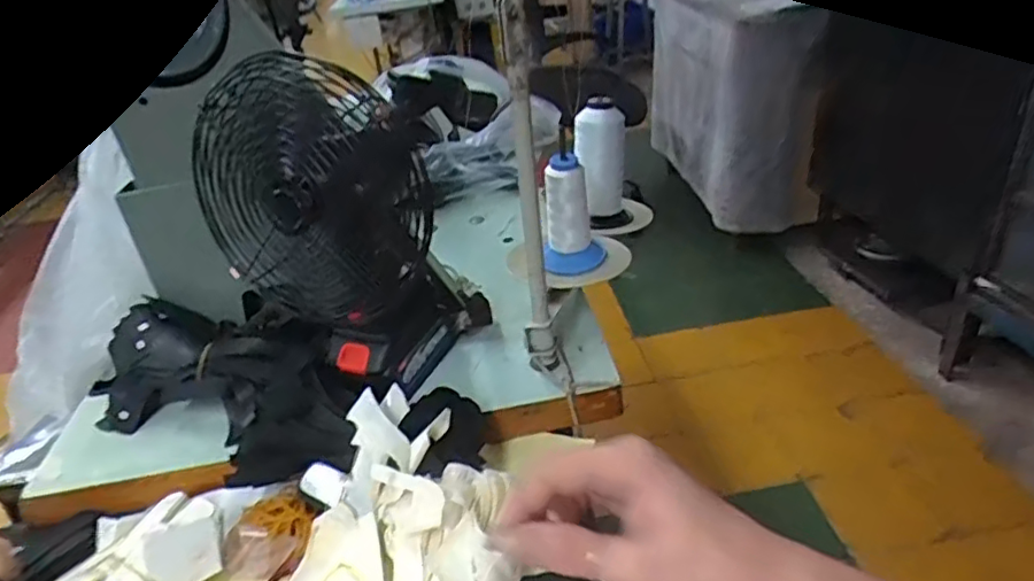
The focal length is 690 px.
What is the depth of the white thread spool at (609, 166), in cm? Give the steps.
Endpoints: (591, 97), (626, 235)
Physical span ≈ 16.7 cm
Span in the image = √((626 − 591)² + (235 − 97)²) = 142 px
Distance from the camera = focal length × physical span / span in the image = 690 × 16.7 / 142 = 81.1 cm
